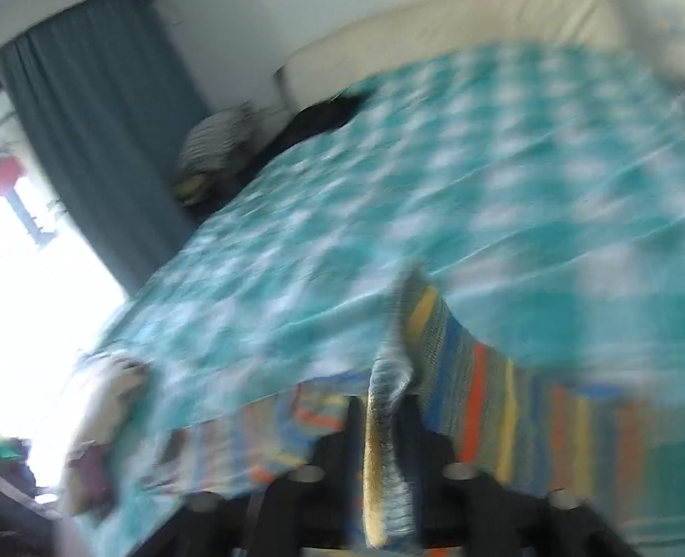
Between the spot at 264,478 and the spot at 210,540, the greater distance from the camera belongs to the spot at 264,478.
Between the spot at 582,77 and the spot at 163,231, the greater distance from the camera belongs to the spot at 163,231.
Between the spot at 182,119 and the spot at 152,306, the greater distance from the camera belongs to the spot at 182,119.
